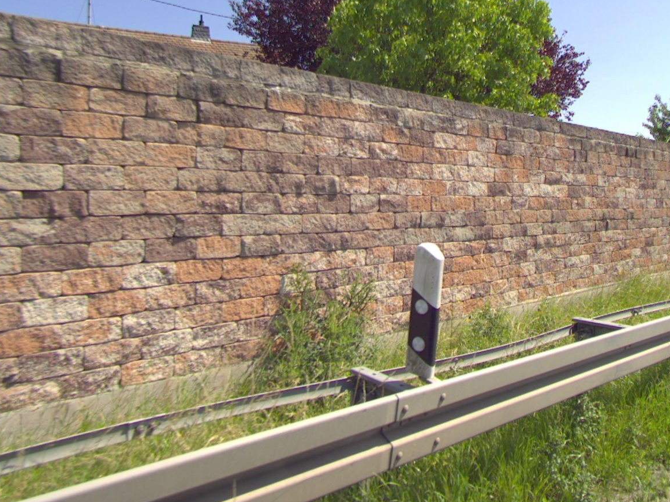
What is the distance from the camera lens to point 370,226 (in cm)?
506

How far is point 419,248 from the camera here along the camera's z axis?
18.0ft

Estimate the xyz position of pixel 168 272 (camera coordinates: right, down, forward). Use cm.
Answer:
(-110, 14, 392)

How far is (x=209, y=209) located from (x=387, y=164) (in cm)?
178

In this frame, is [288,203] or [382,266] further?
[382,266]

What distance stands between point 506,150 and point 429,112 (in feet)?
4.39

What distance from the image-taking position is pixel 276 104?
429cm

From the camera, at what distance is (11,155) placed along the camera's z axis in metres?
3.26

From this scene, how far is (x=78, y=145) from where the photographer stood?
3480 millimetres

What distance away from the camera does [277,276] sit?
4491 mm

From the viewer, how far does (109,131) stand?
3588 millimetres

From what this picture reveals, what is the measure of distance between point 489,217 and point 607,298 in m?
2.48

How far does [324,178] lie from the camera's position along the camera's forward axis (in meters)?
4.66

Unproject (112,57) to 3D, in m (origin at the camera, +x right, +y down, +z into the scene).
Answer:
(-1.35, -1.14, 3.53)

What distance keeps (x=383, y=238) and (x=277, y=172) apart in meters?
1.25

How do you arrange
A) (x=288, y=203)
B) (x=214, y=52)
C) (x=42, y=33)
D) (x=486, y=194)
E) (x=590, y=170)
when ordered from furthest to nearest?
(x=590, y=170) > (x=486, y=194) > (x=288, y=203) > (x=214, y=52) > (x=42, y=33)

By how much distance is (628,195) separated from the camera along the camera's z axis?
8.32m

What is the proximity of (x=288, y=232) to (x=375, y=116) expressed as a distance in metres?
1.32

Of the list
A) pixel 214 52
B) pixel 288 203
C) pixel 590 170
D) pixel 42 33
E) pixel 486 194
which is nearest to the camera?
pixel 42 33

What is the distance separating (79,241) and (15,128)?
0.71m

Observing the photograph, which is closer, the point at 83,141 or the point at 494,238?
the point at 83,141

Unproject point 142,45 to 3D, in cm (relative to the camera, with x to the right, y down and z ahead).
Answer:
(-121, -126, 364)

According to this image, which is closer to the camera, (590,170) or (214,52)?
(214,52)
